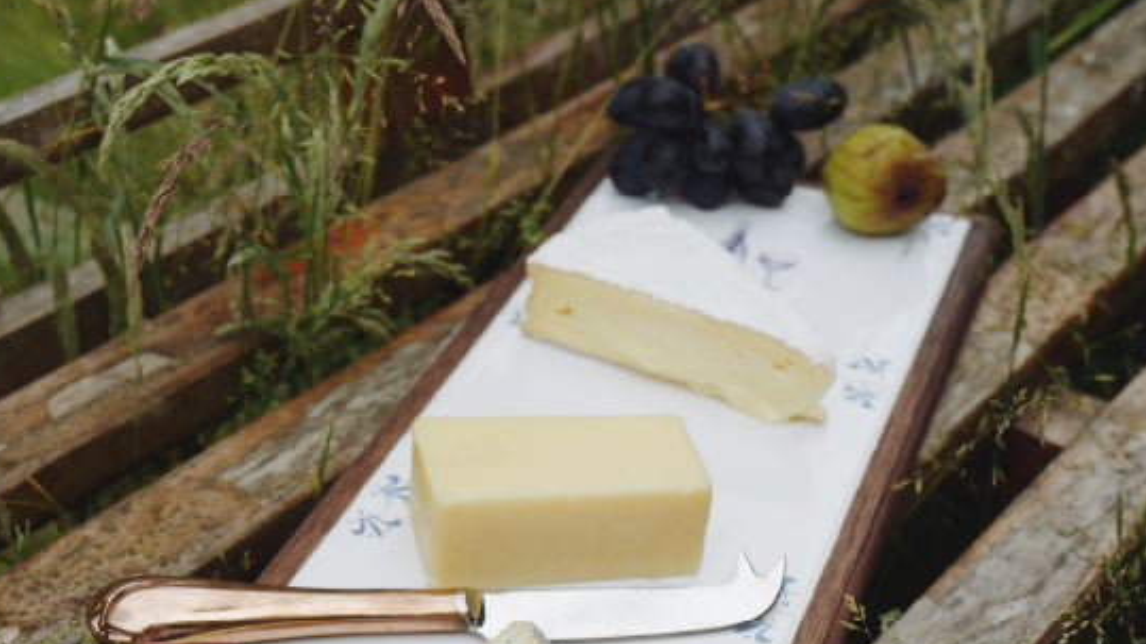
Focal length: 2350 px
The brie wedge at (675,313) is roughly 0.054m across.
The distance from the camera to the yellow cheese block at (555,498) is 0.737m.
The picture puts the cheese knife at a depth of 0.738m.
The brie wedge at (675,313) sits 0.836m from the camera.
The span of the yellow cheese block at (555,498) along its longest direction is 0.095m.
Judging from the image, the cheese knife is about 0.216m long.
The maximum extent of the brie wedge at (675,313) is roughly 0.116m.
